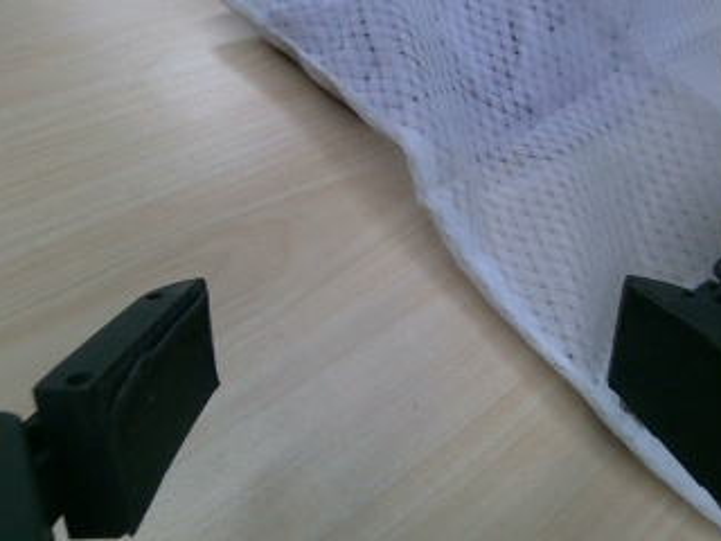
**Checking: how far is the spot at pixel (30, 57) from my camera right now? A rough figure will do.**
around 24 cm

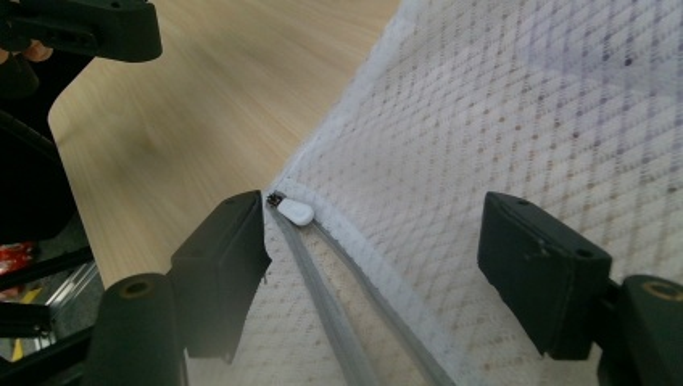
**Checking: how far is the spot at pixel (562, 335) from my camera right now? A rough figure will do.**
around 7 cm

